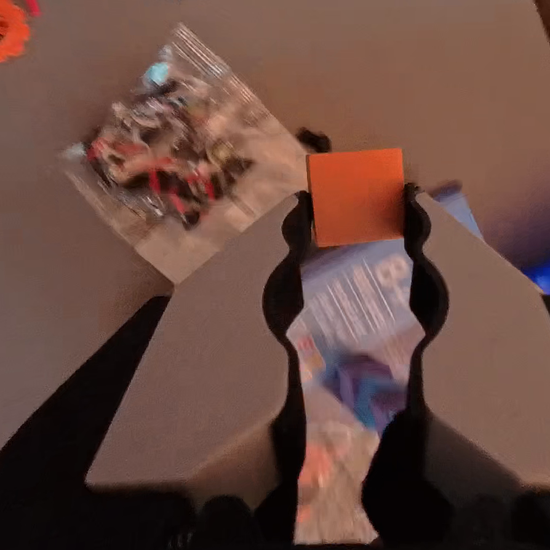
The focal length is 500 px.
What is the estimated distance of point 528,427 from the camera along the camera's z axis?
6.6 centimetres

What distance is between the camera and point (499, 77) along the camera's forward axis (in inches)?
14.31

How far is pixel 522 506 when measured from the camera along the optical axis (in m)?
0.060

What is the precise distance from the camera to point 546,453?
6.3 cm

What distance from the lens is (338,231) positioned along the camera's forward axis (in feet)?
0.441

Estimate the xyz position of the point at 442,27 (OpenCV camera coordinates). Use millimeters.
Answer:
(132, -193, 354)

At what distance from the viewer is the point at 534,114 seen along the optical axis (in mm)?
371

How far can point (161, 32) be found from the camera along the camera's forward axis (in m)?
0.327

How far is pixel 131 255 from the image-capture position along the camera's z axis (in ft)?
1.103

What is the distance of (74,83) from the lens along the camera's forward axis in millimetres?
323
